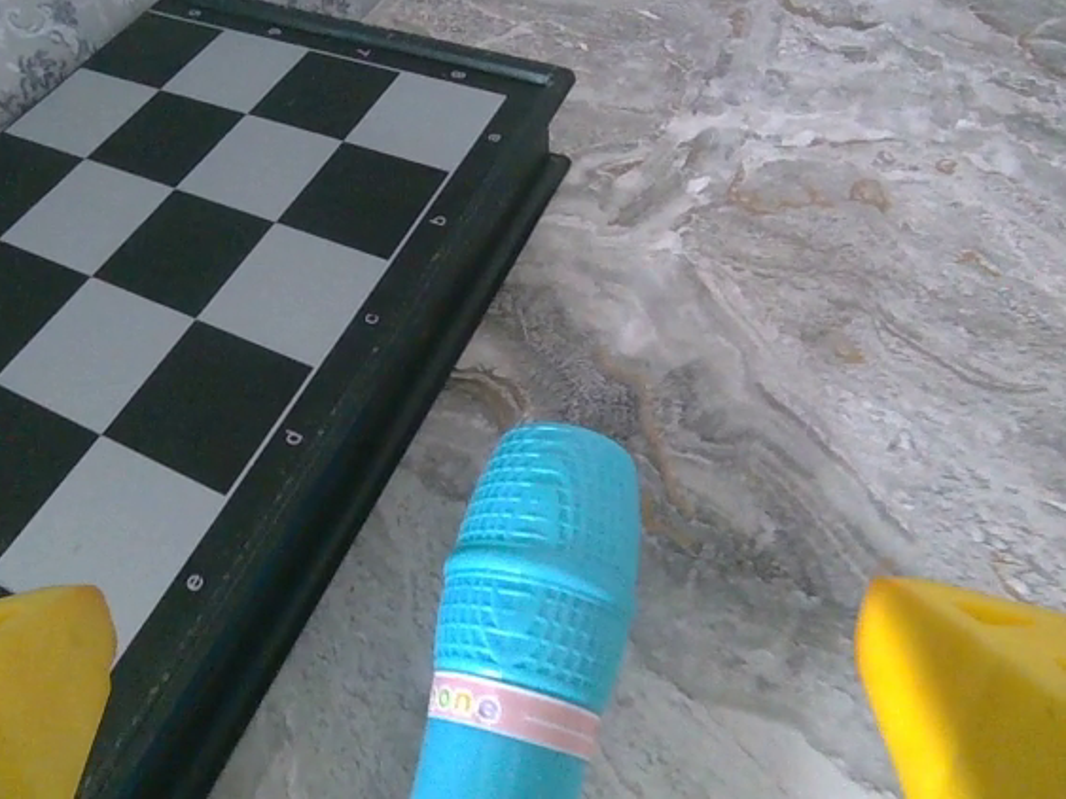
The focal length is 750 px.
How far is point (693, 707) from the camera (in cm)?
18.1
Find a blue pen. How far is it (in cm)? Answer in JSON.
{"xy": [536, 618], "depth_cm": 15.4}
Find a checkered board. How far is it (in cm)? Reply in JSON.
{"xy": [141, 309], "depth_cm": 21.2}
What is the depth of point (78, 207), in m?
0.237
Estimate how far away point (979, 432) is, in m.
0.216
